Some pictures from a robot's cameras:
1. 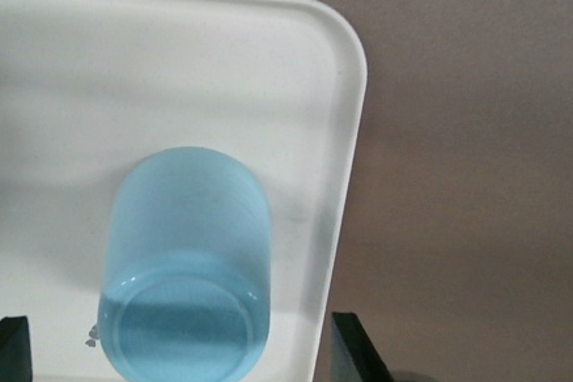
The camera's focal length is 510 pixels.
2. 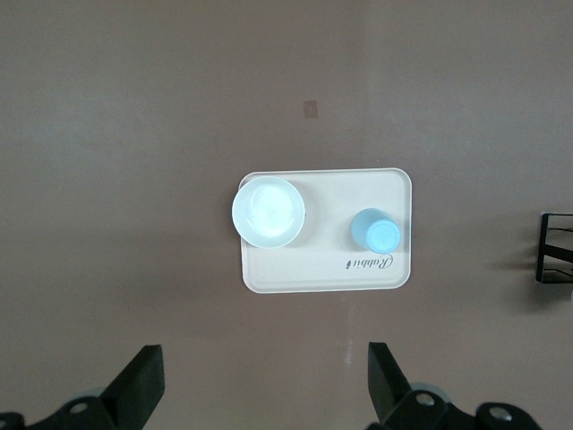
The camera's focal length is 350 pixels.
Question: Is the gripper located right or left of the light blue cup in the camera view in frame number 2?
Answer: left

